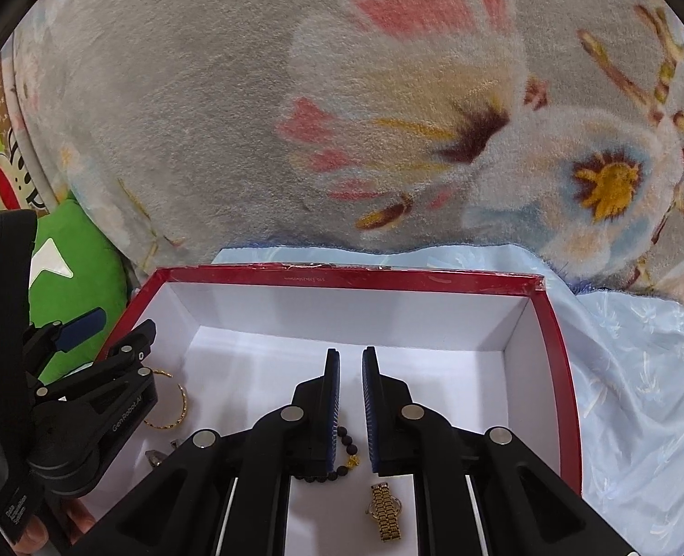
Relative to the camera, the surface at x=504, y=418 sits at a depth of 17.0 cm.
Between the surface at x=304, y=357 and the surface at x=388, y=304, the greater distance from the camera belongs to the surface at x=304, y=357.
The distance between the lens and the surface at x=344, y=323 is 22.6 cm.
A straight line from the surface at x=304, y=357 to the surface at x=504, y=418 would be 17.6 cm long.
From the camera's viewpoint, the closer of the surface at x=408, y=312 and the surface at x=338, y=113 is the surface at x=338, y=113.
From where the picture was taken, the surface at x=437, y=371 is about 21.1 cm away.
